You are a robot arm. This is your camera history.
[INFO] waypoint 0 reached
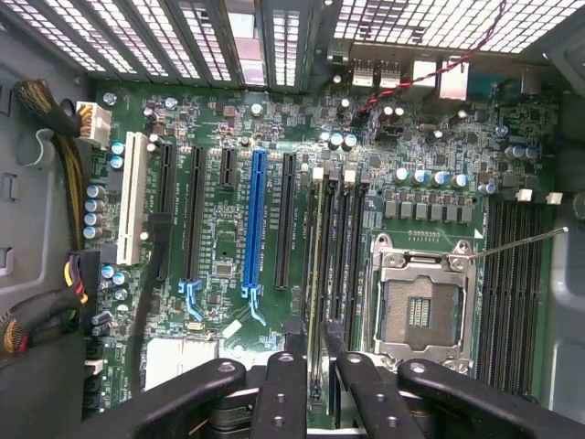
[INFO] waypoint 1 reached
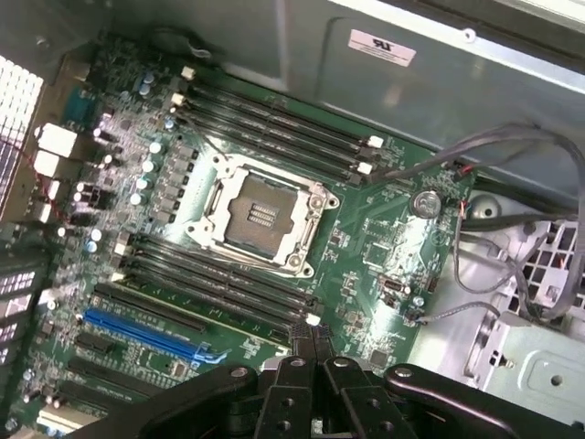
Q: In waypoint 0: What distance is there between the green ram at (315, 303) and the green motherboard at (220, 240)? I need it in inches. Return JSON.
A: {"result_in": 3.1}
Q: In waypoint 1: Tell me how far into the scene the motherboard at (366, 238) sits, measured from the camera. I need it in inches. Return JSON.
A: {"result_in": 10.9}
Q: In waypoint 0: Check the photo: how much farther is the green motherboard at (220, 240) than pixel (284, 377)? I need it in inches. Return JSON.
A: {"result_in": 5.9}
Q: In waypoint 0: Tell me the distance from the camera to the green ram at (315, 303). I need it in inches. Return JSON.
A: {"result_in": 9.6}
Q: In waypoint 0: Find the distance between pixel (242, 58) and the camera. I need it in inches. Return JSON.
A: {"result_in": 8.0}
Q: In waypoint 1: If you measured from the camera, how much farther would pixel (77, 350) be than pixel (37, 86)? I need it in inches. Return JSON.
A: {"result_in": 1.8}
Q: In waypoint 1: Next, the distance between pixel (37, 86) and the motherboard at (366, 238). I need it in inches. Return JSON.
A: {"result_in": 9.8}
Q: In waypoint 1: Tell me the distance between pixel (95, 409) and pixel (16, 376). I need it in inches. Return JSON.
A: {"result_in": 2.7}
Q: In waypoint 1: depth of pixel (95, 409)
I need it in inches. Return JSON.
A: {"result_in": 10.9}
